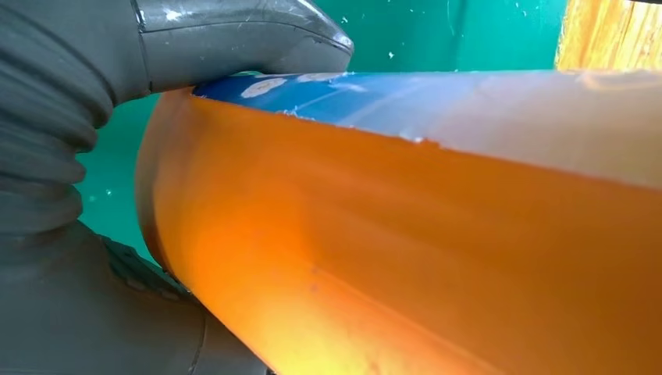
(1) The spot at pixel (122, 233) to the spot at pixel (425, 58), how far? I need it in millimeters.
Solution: 235
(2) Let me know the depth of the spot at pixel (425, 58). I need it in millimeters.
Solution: 235
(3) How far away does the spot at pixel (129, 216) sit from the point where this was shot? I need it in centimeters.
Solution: 21.3
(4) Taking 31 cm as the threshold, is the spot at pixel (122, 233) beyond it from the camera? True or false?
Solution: false
